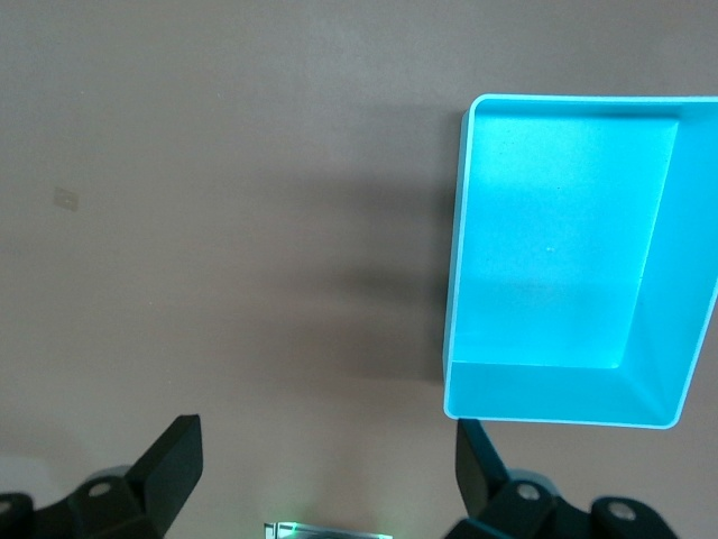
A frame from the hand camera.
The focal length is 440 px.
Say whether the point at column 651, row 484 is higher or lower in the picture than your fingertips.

Lower.

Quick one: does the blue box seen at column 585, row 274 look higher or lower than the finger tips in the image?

Higher.

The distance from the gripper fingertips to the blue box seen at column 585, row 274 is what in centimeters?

Approximately 43.3 centimeters.

